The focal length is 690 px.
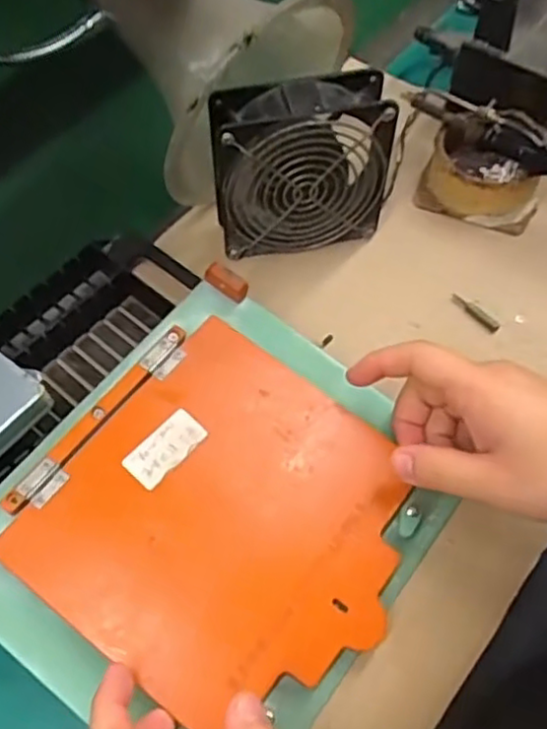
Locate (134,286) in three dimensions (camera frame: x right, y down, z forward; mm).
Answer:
(-101, -56, 493)

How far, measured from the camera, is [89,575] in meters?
0.366

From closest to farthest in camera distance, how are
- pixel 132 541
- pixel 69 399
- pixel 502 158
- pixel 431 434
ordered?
pixel 132 541 → pixel 431 434 → pixel 69 399 → pixel 502 158

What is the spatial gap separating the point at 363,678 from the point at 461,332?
244 millimetres

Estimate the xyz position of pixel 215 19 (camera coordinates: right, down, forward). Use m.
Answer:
(-0.041, -0.238, 0.486)

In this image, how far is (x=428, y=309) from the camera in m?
0.506

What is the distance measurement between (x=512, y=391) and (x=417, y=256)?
0.657ft

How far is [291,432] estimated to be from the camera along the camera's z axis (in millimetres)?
417

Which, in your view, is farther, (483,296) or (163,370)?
(483,296)

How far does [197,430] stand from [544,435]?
19.0 centimetres

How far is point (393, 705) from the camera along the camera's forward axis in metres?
0.378

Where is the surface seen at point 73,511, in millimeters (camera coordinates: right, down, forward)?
(-114, 84, 379)

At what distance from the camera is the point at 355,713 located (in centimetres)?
36.9

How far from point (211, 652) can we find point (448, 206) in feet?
1.250

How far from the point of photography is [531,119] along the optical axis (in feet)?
1.806

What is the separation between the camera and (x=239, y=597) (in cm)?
37.0

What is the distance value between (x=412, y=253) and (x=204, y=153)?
6.92 inches

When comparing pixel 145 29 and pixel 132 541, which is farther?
pixel 145 29

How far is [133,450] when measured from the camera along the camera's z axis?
15.69 inches

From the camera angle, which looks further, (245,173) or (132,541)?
(245,173)

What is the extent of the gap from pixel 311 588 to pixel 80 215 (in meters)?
0.368

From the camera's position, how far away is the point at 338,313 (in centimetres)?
50.0

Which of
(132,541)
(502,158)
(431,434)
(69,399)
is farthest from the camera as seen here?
(502,158)
